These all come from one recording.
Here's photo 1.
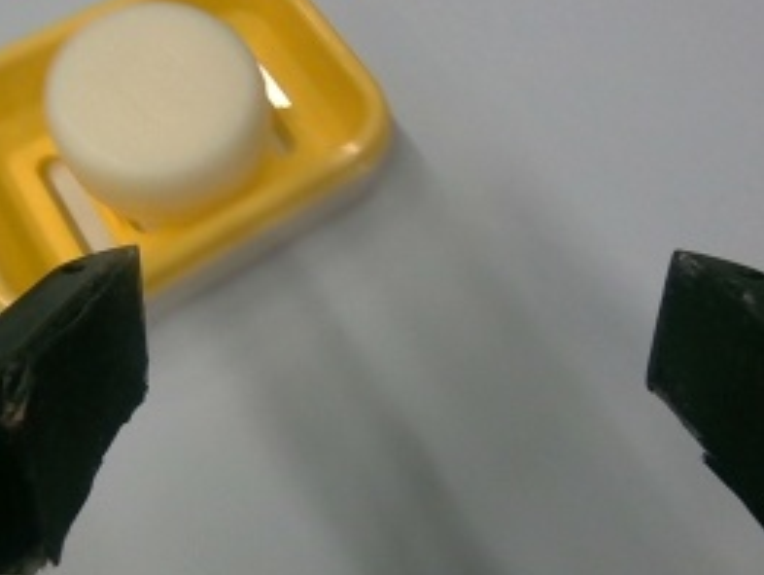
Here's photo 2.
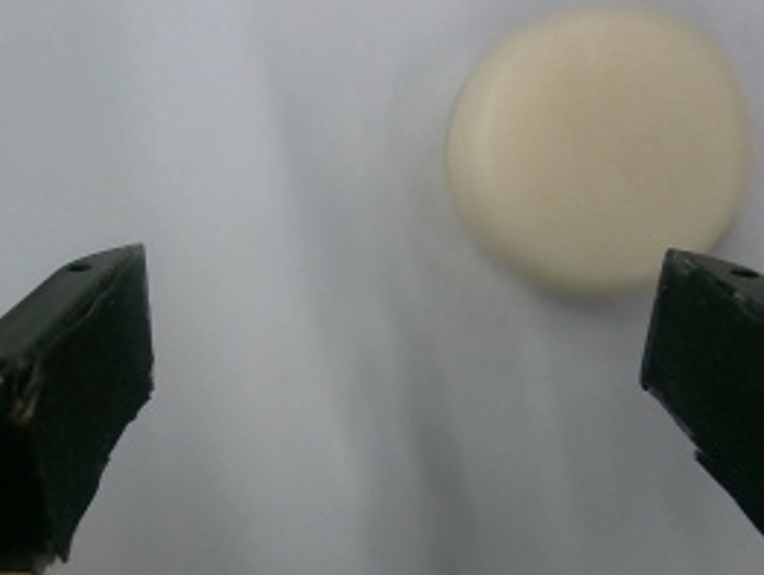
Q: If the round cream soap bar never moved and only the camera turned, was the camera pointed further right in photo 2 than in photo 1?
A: No.
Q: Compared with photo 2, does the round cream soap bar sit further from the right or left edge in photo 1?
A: Right.
